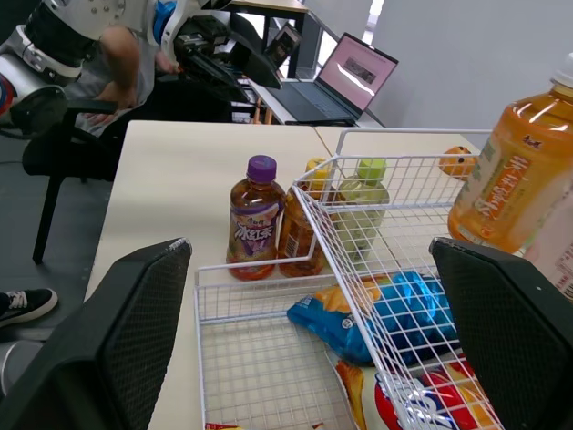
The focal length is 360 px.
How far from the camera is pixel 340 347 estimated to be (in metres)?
0.270

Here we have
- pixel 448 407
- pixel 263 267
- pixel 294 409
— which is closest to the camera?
pixel 448 407

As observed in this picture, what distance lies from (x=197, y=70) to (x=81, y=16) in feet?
0.403

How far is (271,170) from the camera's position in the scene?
1.149 ft

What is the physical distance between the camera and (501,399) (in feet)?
0.240

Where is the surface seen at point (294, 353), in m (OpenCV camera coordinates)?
(0.008, 0.137, 0.355)

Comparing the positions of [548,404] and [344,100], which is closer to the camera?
[548,404]

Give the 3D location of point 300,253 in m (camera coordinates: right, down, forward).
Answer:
(0.015, 0.043, 0.395)

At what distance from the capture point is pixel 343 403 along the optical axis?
1.039 feet

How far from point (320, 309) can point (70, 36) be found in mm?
364

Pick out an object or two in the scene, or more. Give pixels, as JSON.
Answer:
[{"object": "seated person", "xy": [111, 50]}]

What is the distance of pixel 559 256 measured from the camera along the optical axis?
202 mm

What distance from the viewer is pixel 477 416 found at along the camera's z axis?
0.788ft

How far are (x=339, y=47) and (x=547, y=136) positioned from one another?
1.168m

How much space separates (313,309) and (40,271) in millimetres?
1144

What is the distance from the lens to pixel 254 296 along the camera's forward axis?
0.405 meters

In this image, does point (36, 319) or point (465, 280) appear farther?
point (36, 319)

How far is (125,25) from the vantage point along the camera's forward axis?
378mm
